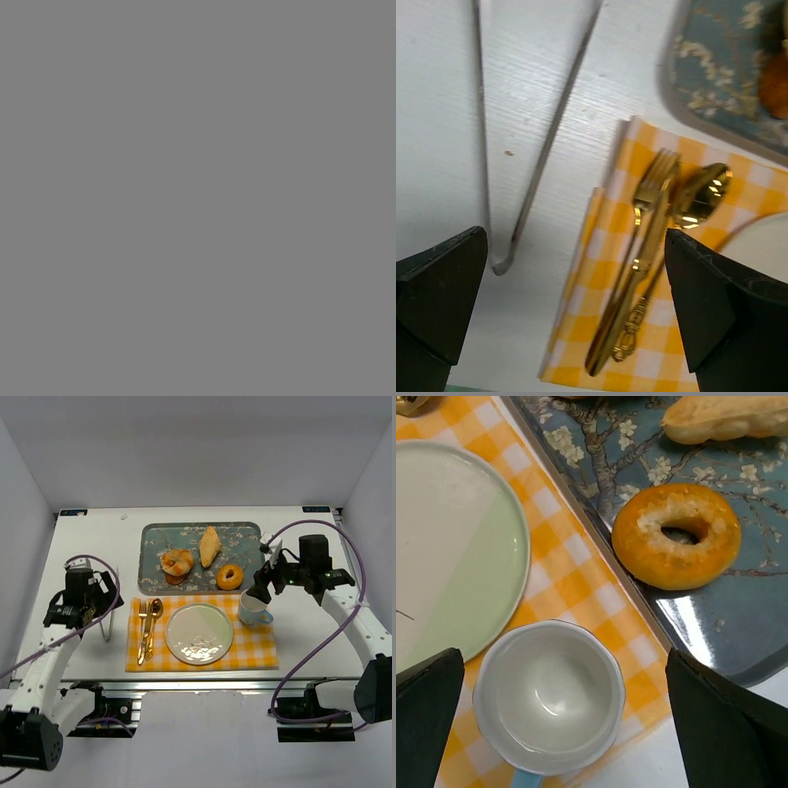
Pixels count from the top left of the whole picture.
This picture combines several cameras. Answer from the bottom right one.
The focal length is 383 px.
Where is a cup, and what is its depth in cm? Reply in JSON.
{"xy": [549, 696], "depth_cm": 27.3}
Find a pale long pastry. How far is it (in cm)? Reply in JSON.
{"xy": [737, 406], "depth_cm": 29.2}
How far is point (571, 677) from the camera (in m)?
0.285
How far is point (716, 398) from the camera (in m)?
0.298
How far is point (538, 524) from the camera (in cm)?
32.8
